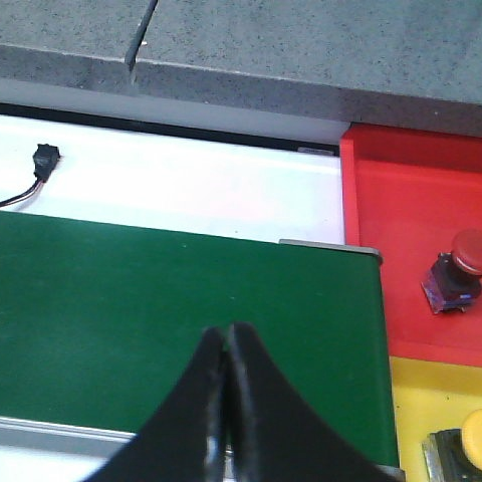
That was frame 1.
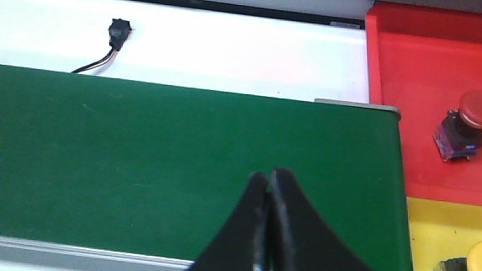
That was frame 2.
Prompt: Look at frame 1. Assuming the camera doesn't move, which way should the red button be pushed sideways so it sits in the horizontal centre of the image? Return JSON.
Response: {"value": "left"}

